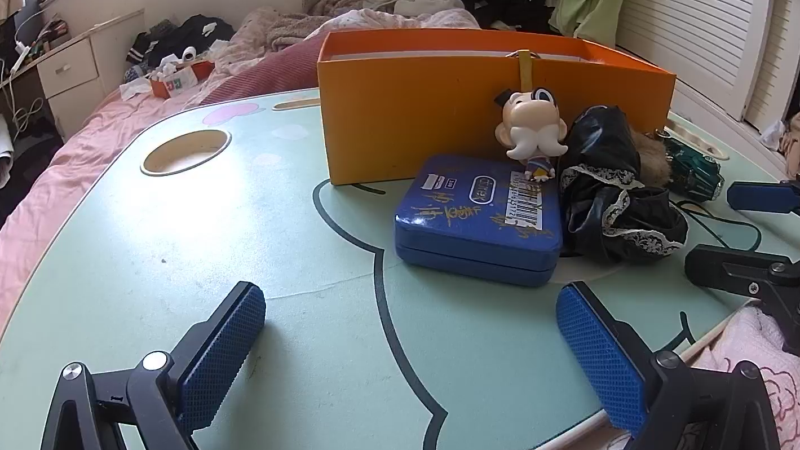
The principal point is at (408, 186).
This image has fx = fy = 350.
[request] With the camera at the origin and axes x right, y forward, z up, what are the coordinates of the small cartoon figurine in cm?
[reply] (5.1, 13.7, 2.5)
